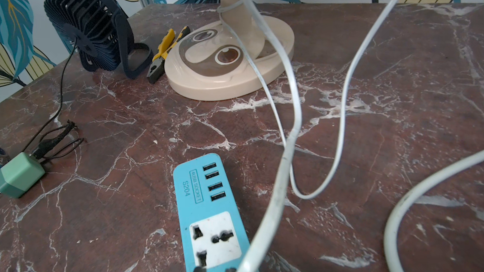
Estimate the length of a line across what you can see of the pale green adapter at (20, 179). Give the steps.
Physical size ≈ 4.4 cm
Opposite edges: (6, 163), (29, 188)
Size in pixels = √((29 − 6)² + (188 − 163)²) = 34 px
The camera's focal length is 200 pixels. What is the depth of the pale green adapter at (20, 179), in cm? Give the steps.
Depth = focal length × physical size ÷ size in pixels = 200 × 4.4 ÷ 34 = 25.9 cm
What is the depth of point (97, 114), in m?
0.341
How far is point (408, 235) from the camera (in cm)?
15.0
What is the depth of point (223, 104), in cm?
28.4
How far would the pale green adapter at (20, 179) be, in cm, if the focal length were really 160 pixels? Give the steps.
Depth = focal length × physical size ÷ size in pixels = 160 × 4.4 ÷ 34 = 20.7 cm
